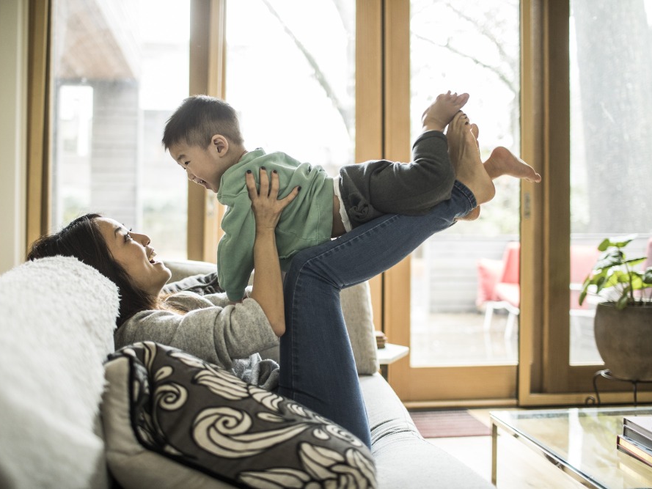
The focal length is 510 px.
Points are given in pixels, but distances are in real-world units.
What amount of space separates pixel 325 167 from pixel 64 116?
1428 millimetres

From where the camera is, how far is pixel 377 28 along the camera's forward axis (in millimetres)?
2761

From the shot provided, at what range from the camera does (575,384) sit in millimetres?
2963

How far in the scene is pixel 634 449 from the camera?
1.54 m

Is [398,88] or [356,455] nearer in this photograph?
[356,455]

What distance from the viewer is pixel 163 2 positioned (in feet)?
8.84

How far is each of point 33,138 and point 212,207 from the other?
3.17 ft

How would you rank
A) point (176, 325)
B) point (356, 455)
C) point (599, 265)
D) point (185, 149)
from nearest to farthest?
point (356, 455), point (176, 325), point (185, 149), point (599, 265)

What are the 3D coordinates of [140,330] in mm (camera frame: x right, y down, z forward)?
(-404, 187, 1091)

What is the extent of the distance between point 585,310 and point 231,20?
2.59 meters

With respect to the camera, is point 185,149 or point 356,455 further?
point 185,149

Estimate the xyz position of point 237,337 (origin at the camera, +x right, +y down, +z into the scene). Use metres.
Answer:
(-0.19, 0.20, 1.06)

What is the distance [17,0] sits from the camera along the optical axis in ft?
8.01

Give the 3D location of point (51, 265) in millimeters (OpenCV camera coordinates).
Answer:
(-486, 36, 882)

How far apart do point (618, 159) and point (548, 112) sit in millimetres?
519

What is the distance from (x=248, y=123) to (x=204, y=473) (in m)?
2.36

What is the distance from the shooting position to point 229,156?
1422 millimetres

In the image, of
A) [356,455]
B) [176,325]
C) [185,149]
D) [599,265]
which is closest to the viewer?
[356,455]

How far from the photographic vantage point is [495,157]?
1481 mm

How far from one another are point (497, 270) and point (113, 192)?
7.42ft

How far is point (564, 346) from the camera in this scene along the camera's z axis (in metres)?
2.94

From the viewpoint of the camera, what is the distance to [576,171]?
2.93 meters

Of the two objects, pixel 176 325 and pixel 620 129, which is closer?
pixel 176 325
